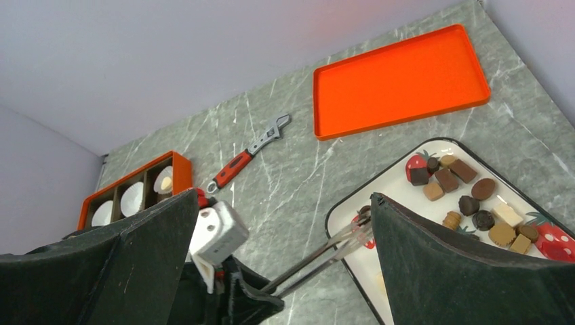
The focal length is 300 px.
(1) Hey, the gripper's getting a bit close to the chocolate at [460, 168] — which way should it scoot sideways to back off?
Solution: left
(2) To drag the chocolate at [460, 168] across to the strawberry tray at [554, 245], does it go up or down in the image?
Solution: down
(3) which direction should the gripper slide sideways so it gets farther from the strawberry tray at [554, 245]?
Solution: left
